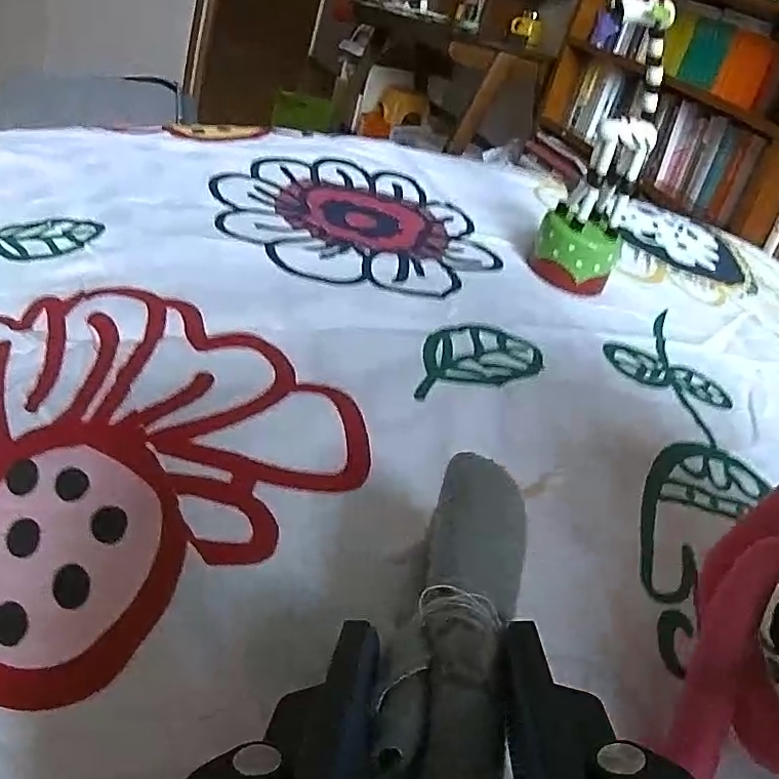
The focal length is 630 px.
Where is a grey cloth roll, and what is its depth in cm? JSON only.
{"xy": [438, 727], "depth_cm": 10.5}
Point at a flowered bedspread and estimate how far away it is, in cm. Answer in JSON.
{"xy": [159, 394], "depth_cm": 18.5}
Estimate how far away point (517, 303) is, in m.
0.287
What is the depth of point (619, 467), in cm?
22.6
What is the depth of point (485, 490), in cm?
13.7
